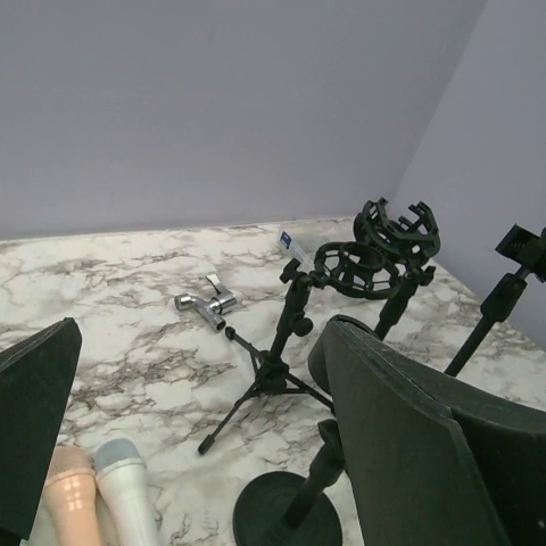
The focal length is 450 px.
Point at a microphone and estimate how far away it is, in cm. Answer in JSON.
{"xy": [118, 461], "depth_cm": 41.3}
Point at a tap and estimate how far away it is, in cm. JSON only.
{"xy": [222, 302], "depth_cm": 66.2}
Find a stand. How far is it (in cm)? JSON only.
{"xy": [284, 509], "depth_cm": 43.8}
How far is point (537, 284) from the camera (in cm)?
80.0
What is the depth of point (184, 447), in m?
0.49
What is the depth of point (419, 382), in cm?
9.1
